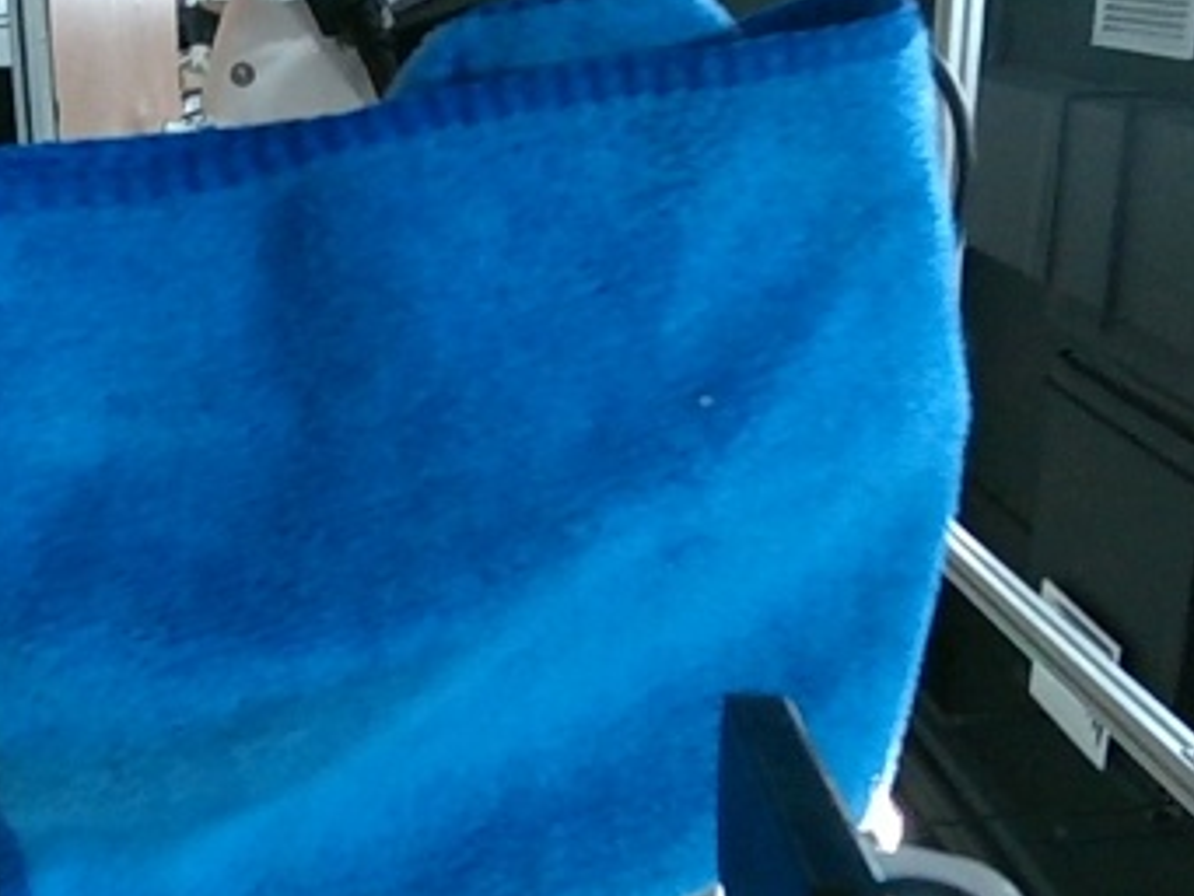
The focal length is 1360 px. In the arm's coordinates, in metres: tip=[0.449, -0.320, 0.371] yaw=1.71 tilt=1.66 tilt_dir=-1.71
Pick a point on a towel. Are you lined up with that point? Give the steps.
Towel: pixel (379, 463)
Spot straight below the gripper: (193, 796)
Offset right in the picture ≈ -0.015 m (as if seen from straight overhead; perspective puts the point's pixel right of the landing spot)
Offset up in the picture ≈ -0.035 m (as if seen from straight overhead; perspective puts the point's pixel above the landing spot)
Picture right, in the arm's axes = (cos(yaw), sin(yaw)) = (cos(1.71), sin(1.71)) = (-0.139, 0.990)
Picture up, in the arm's axes = (-sin(yaw), cos(yaw)) = (-0.990, -0.139)
Move = offset right × picture right + offset up × picture up = -0.015 × (-0.139, 0.990) + (-0.035) × (-0.990, -0.139) = (0.037, -0.010) m
New position = tip + move = (0.449, -0.320) + (0.037, -0.010) = (0.486, -0.330) m
Length of the move = √(0.037² + (-0.010)²) = 0.038 m
Lined up (within 0.02 m)? 0.038 ≥ 0.02, so no
